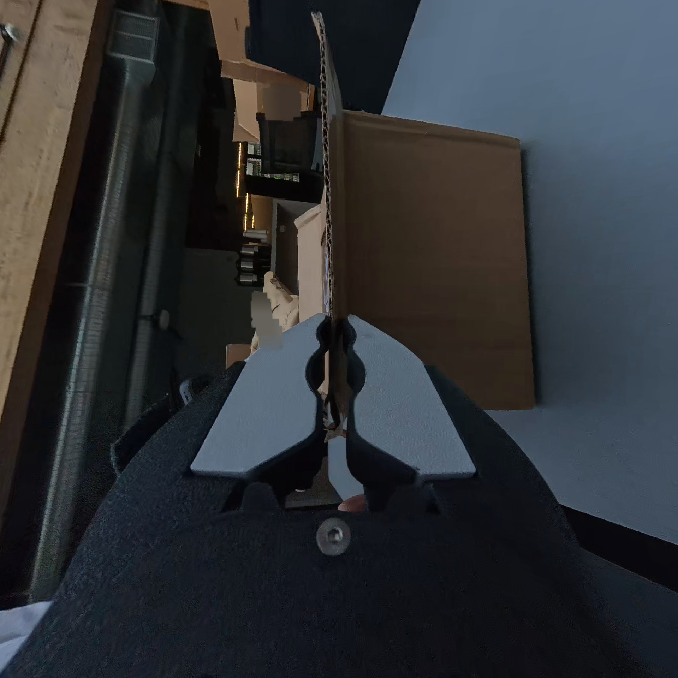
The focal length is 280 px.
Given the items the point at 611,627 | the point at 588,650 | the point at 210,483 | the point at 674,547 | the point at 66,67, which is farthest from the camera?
the point at 66,67

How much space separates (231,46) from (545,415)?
266.0 centimetres

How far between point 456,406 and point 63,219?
3.747 metres

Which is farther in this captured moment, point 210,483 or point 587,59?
point 587,59

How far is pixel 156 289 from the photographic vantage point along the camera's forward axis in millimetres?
3831

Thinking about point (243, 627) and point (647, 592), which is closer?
point (243, 627)

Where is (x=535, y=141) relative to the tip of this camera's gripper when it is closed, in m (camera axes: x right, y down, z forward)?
(0.140, -0.129, 0.057)

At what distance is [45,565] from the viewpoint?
2.235 metres

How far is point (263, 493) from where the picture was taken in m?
0.058

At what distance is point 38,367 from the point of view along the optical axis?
2.500 m

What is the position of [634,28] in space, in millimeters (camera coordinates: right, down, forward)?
(150, -158, 145)

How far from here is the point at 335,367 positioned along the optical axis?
0.441 ft

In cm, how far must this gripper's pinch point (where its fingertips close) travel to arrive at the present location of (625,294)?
15.1

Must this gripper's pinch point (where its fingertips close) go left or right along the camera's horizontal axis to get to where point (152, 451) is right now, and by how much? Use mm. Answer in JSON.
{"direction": "left", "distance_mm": 41}

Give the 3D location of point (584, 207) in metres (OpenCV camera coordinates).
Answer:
(0.144, -0.078, 0.168)

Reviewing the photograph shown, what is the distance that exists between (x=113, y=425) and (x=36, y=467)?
66.6 centimetres

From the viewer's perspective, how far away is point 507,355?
0.190m

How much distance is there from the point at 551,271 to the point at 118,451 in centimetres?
31.6

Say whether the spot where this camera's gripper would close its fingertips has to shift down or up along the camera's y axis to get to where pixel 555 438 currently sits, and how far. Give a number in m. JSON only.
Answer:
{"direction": "down", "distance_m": 0.073}

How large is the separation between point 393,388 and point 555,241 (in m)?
0.177

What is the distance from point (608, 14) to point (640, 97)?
2.37 inches

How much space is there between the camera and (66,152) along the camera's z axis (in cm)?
261.7

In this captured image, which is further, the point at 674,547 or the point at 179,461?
the point at 674,547

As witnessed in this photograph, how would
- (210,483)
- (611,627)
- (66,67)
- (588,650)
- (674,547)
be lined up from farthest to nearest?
(66,67), (611,627), (674,547), (210,483), (588,650)

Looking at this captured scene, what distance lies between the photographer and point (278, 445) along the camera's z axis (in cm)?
6.8

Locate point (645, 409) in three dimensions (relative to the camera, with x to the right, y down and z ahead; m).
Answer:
(0.149, 0.034, 0.138)

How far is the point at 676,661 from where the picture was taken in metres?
0.125
